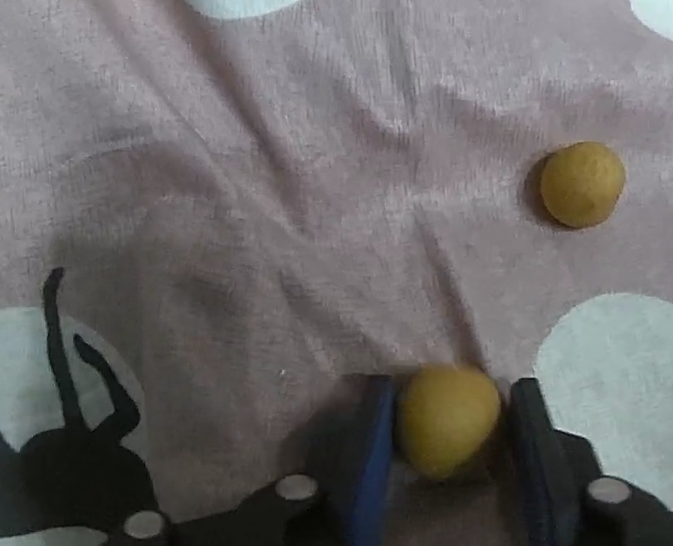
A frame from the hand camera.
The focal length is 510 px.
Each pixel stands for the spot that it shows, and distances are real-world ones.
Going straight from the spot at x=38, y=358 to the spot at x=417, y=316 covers 10.0 cm.
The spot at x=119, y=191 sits 11.1 cm from the camera.
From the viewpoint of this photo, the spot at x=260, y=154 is 13.2 cm away.
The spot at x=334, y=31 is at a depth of 12.5 cm.
